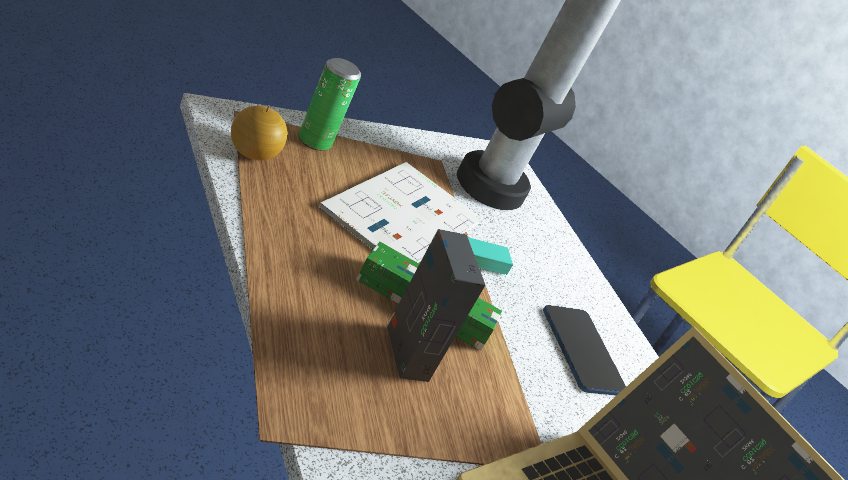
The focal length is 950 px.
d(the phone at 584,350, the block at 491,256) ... 18 centimeters
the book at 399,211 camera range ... 137 centimeters
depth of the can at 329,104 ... 137 centimeters
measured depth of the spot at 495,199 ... 149 centimeters
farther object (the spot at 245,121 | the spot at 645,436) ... the spot at 245,121
